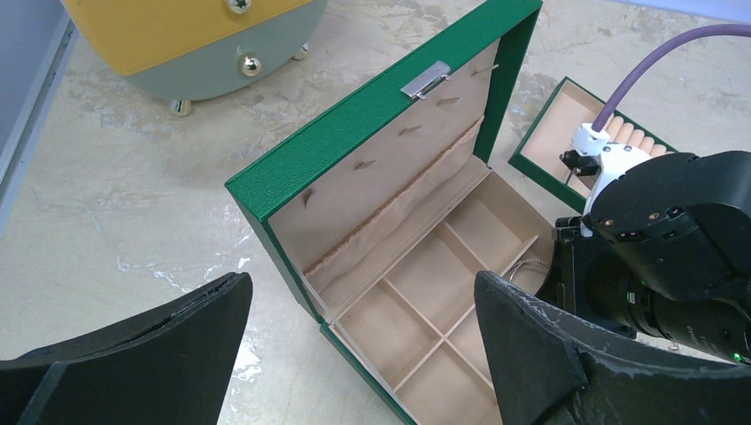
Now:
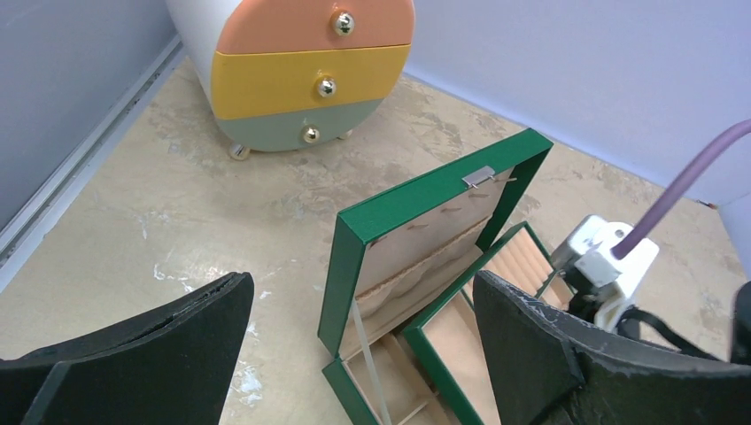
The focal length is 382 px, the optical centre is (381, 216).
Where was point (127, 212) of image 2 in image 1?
[74, 205]
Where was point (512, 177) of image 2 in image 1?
[495, 63]
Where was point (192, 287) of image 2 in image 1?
[163, 272]
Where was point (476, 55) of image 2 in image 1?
out of view
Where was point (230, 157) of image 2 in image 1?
[172, 114]
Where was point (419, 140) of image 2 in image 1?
[395, 36]
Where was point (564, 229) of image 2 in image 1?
[591, 107]
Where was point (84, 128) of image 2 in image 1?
[4, 120]
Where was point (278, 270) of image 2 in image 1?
[252, 232]
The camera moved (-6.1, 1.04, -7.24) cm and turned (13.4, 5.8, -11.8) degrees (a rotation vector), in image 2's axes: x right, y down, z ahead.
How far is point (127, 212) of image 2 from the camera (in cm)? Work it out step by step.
In image 1: (74, 205)
Lens distortion: small
Corrected for the turn = (74, 205) rotated by (-13.4, -5.8, 11.8) degrees = (5, 224)
Shift in x = 5 - 127 = -122 px
Pixels from centre = 5 - 381 = -376 px
Depth = (focal length × move right - pixels from centre × move ahead) / shift = (382 × (-6.1) - (-376) × (-7.24)) / (-122) = (-2330.2 - 2722.24) / (-122) = -5052.44 / (-122) = 41.4 cm
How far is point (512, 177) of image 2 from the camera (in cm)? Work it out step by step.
In image 1: (495, 63)
Lens distortion: small
Corrected for the turn = (495, 63) rotated by (-13.4, -5.8, 11.8) degrees = (467, 182)
Shift in x = 467 - 512 = -45 px
Pixels from centre = 467 - 381 = 86 px
Depth = (focal length × move right - pixels from centre × move ahead) / shift = (382 × (-6.1) - 86 × (-7.24)) / (-45) = (-2330.2 - (-622.64)) / (-45) = -1707.56 / (-45) = 37.9 cm
